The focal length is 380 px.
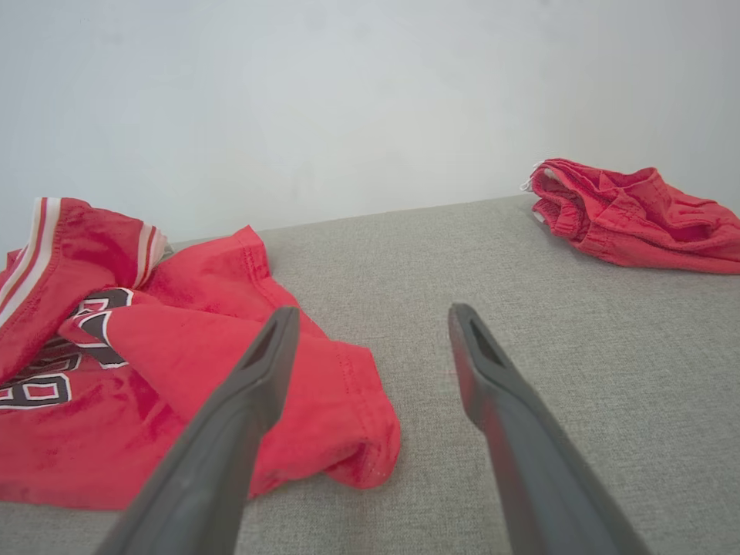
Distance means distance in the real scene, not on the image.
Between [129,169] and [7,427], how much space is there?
515mm

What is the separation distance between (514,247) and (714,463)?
21.3cm

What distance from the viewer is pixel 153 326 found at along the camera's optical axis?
0.24m

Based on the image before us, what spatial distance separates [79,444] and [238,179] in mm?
491

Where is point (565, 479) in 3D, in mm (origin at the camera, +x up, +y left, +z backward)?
(-32, -31, -57)

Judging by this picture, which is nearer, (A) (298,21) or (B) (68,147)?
(A) (298,21)

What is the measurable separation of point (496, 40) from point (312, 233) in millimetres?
370

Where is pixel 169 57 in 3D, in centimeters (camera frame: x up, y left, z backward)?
(30.8, 27.9, -55.8)

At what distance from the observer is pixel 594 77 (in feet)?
1.75

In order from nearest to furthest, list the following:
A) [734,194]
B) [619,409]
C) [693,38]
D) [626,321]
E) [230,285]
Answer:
[619,409] < [626,321] < [230,285] < [693,38] < [734,194]

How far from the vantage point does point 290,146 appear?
60.5 centimetres

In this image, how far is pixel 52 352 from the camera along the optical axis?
0.908 ft

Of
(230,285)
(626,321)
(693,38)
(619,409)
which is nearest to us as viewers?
(619,409)

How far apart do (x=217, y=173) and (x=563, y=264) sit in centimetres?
53.8

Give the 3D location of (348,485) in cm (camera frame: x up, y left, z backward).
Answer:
(-9.9, 1.0, -17.5)

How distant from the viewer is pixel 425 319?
0.867ft

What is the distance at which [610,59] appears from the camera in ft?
1.72

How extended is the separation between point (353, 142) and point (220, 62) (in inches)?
8.32

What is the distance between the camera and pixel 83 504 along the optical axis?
0.19 meters

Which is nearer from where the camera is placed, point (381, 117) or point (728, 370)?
point (728, 370)

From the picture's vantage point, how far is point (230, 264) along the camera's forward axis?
1.098ft

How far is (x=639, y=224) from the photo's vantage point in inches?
10.65

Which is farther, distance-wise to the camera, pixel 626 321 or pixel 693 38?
pixel 693 38
